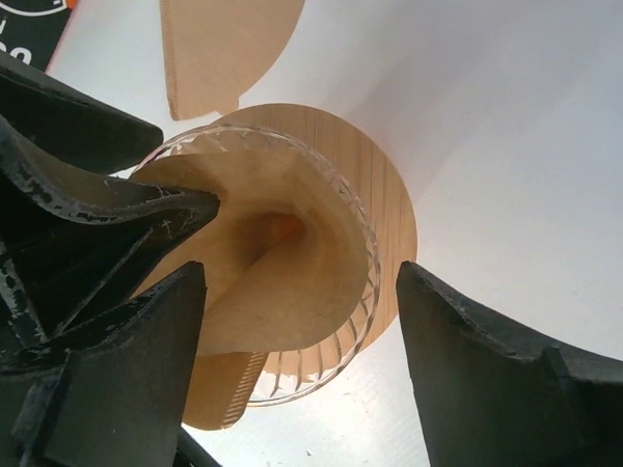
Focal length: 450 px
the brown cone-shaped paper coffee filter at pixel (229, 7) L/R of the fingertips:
left
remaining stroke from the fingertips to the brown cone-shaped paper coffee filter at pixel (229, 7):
9.7 inches
